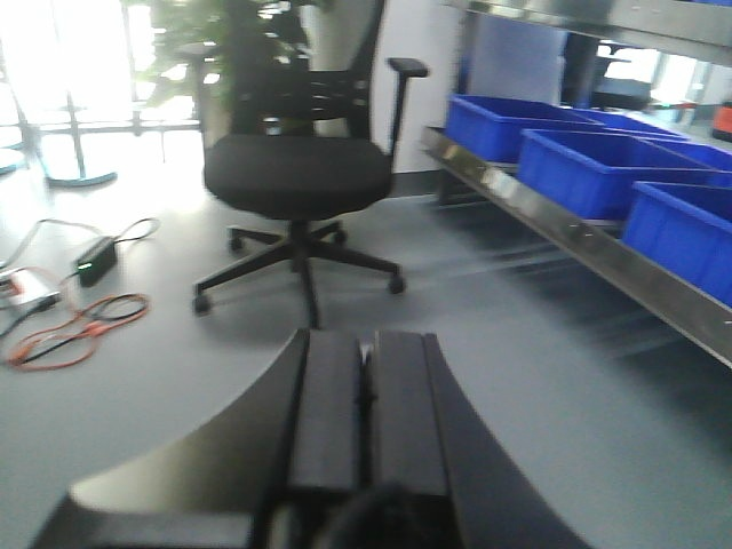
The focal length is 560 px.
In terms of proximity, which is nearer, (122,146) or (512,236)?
(512,236)

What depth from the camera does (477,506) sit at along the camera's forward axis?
2.86 inches

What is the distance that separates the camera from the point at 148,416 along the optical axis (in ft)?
4.090

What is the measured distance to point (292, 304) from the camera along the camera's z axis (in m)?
1.669

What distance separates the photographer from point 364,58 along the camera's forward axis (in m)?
1.672

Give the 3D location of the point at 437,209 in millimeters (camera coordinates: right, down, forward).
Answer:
(346, -154, 2357)

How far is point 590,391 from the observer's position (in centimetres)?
142.6

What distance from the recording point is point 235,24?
167.2 cm

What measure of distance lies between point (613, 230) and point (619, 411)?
0.445m

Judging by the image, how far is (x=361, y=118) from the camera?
5.678 ft

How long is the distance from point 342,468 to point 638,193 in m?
1.457

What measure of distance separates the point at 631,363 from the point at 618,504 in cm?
50.6

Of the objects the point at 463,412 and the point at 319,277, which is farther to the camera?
the point at 319,277

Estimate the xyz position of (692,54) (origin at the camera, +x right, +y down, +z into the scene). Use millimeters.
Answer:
(680, -387, 1151)

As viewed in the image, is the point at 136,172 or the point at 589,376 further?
the point at 136,172

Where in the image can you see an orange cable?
(71, 339)

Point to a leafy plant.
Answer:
(216, 29)

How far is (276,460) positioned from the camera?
0.077 metres

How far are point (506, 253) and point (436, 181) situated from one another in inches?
21.70
